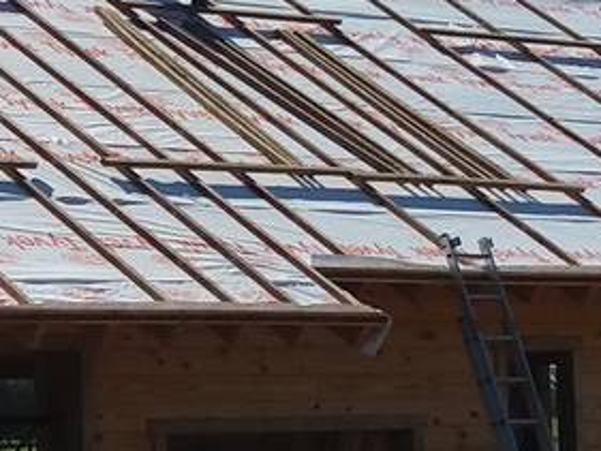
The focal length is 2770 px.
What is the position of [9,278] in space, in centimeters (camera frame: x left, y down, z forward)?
(122, 22, 1168)

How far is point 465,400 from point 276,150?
5.37ft

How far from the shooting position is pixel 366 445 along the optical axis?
14.5 meters

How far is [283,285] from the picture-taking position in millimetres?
12694

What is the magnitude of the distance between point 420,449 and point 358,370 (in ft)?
2.01

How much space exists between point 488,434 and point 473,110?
2.92 meters

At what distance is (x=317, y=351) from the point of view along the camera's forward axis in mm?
14043

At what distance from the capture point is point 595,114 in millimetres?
17797

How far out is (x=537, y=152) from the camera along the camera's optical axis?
16.6 metres

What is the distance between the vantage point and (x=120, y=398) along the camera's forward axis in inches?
518

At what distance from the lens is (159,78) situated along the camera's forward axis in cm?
1559

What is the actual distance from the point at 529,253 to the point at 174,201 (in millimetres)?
2042

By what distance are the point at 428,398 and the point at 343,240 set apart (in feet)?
4.09

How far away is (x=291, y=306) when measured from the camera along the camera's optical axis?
12453 mm

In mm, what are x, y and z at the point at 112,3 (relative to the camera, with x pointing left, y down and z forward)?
(1134, -1349, 16828)

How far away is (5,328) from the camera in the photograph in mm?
11669

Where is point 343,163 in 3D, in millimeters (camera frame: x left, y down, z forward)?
(-223, -330, 14972)
